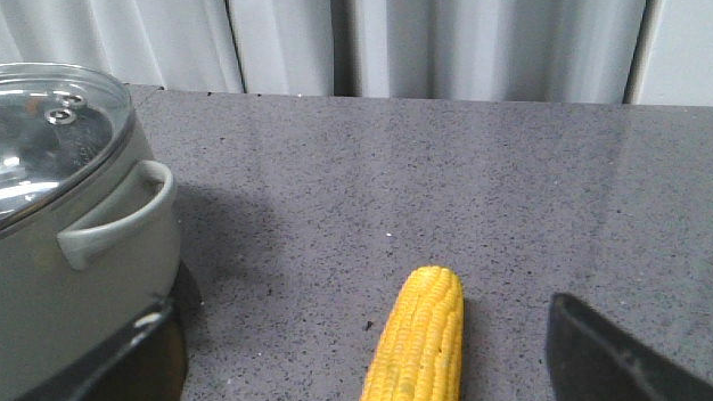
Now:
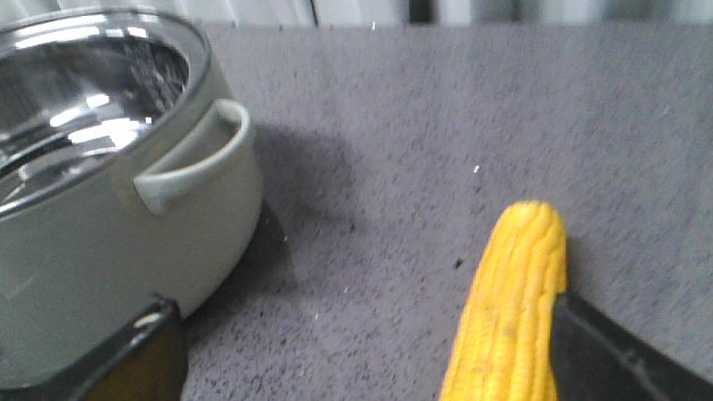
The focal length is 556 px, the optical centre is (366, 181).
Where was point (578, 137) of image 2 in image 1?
[480, 206]
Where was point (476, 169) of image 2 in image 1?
[389, 234]
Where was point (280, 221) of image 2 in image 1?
[198, 285]
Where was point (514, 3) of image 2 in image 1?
[428, 82]
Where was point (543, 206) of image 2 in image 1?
[444, 271]
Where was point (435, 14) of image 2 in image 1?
[356, 88]
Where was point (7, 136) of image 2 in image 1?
out of view
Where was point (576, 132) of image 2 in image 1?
[479, 201]
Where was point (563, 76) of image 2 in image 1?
[469, 150]
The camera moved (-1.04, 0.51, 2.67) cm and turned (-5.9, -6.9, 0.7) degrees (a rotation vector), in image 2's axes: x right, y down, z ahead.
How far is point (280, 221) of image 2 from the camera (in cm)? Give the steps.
Same point in image 1: (198, 285)
Lens distortion: small
With the camera's turn undone = (198, 285) rotated by (5.9, 6.9, -0.7) degrees = (272, 226)
Shift in x = 272 - 280 = -8 px, too small to triangulate
Depth ~ 40.8 cm
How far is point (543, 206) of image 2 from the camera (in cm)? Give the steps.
Same point in image 1: (444, 271)
Lens distortion: small
With the camera's turn undone = (444, 271) rotated by (5.9, 6.9, -0.7) degrees = (513, 213)
Shift in x = 513 - 543 = -30 px
Pixels from centre = 513 - 366 = 147 px
Depth = (focal length * move right - pixels from centre * move ahead) / shift = (556 * (-1.04) - 147 * 2.67) / (-30) = (-578.24 - 392.49) / (-30) = -970.73 / (-30) = 32.4 cm
